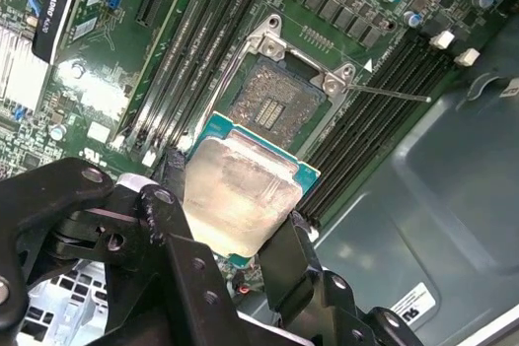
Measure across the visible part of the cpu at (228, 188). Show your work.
Physical size ≈ 4.2 cm
Endpoints: (186, 163), (282, 221)
Apparent size = √((282 - 186)² + (221 - 163)²) = 112 px
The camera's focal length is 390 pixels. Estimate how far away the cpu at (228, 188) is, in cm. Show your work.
Distance from the camera = focal length · physical size / apparent size = 390 · 4.2 / 112 = 14.6 cm
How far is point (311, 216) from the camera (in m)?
0.301
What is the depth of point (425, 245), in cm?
21.7
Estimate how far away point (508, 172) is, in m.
0.192
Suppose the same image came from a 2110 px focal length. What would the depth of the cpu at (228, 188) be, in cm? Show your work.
Distance from the camera = focal length · physical size / apparent size = 2110 · 4.2 / 112 = 79.1 cm
